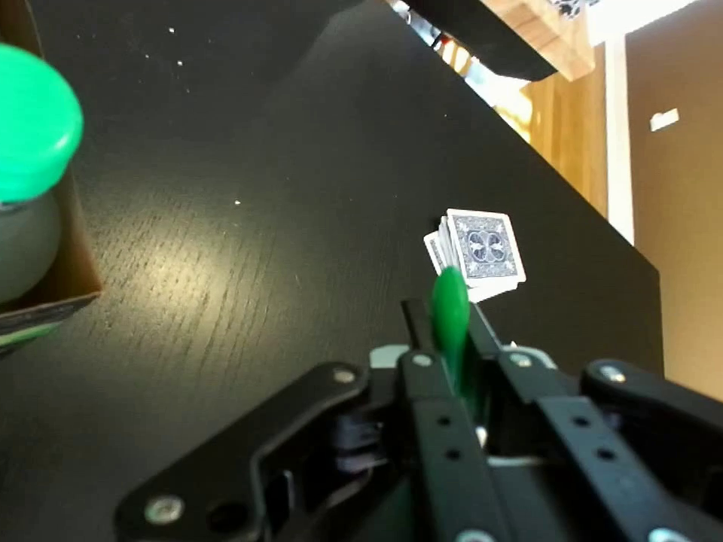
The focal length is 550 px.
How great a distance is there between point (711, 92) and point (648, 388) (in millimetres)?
3179

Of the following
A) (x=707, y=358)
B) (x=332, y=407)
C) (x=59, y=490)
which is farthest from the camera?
(x=707, y=358)

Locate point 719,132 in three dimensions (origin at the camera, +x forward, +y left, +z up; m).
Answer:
(2.587, -1.631, 0.631)

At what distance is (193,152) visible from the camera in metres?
0.322

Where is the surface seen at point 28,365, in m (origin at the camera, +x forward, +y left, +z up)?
(0.240, 0.148, -0.042)

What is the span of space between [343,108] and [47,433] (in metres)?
0.293

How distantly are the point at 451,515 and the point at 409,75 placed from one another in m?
0.460

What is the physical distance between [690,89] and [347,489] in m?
3.294

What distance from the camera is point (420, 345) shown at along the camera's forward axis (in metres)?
0.140

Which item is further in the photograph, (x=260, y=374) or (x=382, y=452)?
(x=260, y=374)

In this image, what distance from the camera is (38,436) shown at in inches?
9.27

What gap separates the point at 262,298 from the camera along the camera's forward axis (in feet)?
1.078

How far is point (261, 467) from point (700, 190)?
9.596 ft

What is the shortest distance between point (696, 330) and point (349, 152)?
239.6cm

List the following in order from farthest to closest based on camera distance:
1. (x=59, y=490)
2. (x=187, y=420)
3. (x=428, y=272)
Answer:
(x=428, y=272), (x=187, y=420), (x=59, y=490)

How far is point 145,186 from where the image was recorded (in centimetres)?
29.7

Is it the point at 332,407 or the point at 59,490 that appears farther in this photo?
the point at 59,490

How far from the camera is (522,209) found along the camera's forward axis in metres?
0.558

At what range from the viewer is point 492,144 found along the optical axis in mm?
550

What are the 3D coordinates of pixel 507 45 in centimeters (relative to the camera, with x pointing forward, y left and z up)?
(64.3, -16.8, 26.0)

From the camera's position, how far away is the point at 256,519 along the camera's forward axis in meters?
0.084

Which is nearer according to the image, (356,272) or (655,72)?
(356,272)

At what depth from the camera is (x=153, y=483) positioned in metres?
0.088
